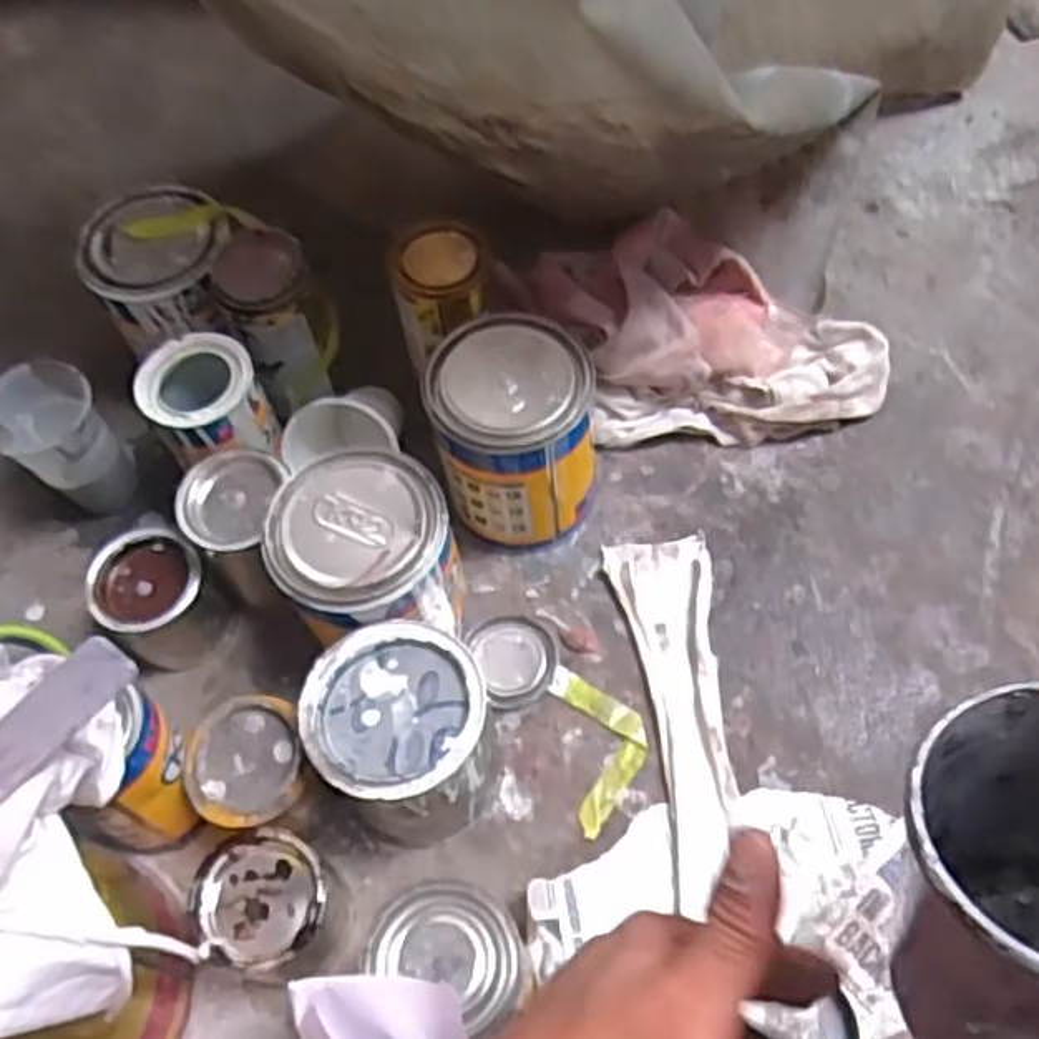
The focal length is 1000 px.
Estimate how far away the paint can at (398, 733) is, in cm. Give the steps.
Endpoints: (402, 618), (402, 846)
Real size ≈ 13.4 cm
Size in the image = 846 − 618 = 228 px
Depth = focal length × real size / size in the image = 1000 × 13.4 / 228 = 58.8 cm
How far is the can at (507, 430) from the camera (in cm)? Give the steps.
Endpoints: (507, 313), (509, 547)
Real size ≈ 15.6 cm
Size in the image = √((509 − 507)² + (547 − 313)²) = 234 px
Depth = focal length × real size / size in the image = 1000 × 15.6 / 234 = 66.7 cm
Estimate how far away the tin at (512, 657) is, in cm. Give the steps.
Endpoints: (495, 618), (529, 704)
Real size ≈ 6.2 cm
Size in the image = √((529 − 495)² + (704 − 618)²) = 92 px
Depth = focal length × real size / size in the image = 1000 × 6.2 / 92 = 67.4 cm
